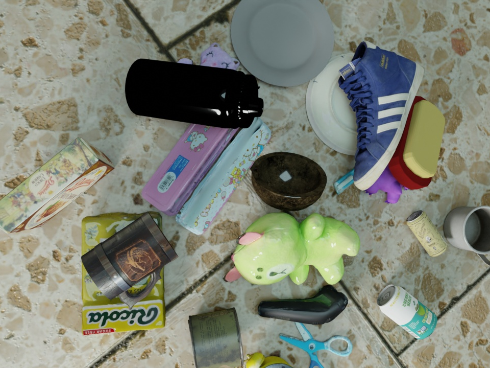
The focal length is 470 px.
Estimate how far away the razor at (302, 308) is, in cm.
78.8
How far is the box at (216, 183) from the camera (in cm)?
76.3
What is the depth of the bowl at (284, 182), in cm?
76.0
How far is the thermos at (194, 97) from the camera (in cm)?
69.3
